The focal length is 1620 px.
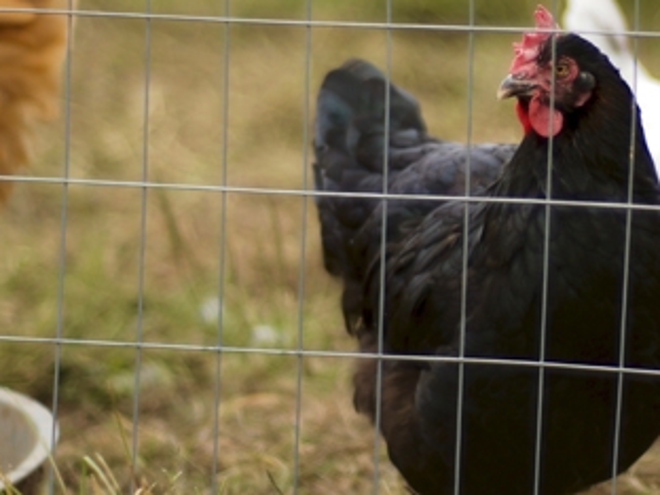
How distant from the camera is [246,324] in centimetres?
433

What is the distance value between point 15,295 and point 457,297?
2.35 meters

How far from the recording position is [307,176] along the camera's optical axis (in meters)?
4.13

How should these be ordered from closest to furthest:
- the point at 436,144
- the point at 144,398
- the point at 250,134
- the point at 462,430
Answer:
the point at 462,430
the point at 436,144
the point at 144,398
the point at 250,134

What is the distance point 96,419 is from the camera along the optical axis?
4.01 m

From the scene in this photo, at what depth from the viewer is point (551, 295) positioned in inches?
100

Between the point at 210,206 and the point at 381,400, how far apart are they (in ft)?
8.51

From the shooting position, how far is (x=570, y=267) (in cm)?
253

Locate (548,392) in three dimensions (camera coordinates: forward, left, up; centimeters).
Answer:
(259, -35, -23)

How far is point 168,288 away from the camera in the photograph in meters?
4.83

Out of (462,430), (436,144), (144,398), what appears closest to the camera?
(462,430)

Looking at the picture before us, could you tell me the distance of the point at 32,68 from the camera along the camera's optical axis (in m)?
4.11

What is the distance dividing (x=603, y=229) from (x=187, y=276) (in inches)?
96.5

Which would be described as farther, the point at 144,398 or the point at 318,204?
the point at 144,398

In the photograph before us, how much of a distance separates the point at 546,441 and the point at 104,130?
141 inches

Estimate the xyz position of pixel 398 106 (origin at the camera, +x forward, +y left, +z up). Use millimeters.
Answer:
(3470, -148, 299)

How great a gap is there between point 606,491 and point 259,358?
112 cm

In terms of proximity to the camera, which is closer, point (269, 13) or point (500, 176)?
point (500, 176)

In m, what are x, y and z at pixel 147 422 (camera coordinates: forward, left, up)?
(3.95, 0.43, -0.42)

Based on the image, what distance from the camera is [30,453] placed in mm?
3070

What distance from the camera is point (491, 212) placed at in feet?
8.62

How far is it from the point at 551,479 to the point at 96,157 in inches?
130

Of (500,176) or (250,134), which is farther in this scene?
(250,134)
